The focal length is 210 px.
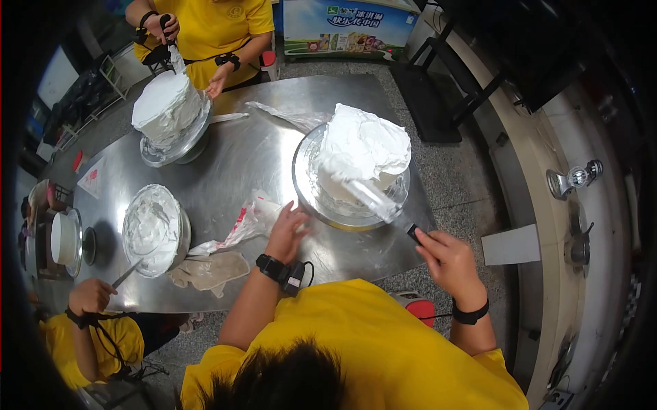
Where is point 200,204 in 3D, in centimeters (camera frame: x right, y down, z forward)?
(-41.1, -1.2, 55.2)

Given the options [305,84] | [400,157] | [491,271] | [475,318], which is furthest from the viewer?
[491,271]

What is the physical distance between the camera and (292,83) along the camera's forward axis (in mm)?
697

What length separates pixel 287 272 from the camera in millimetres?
390

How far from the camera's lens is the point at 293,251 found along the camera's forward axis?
41.5cm

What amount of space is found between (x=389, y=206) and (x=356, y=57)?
192.3cm

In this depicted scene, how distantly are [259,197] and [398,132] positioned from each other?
364mm

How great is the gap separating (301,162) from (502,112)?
142.6 centimetres

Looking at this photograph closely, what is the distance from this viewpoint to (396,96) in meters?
1.664

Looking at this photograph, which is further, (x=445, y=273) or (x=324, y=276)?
(x=324, y=276)

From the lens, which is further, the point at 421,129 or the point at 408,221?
the point at 421,129

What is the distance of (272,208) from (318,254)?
0.573ft

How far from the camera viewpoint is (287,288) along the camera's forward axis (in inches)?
14.58

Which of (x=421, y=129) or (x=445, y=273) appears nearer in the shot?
(x=445, y=273)

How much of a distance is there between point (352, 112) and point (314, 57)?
174.6 centimetres

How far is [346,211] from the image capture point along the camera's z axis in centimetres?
46.4

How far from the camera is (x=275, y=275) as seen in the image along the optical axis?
0.372 meters

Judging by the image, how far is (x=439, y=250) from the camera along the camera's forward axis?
26.8cm

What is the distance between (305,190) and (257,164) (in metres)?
0.240

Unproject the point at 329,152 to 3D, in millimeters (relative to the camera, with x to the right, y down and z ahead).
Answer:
(-10, -100, 367)

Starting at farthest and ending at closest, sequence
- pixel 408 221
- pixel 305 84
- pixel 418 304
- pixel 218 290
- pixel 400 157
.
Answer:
pixel 418 304
pixel 305 84
pixel 408 221
pixel 218 290
pixel 400 157

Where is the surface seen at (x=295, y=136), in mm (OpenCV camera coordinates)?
(-126, -236, 649)

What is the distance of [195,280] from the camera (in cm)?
48.1
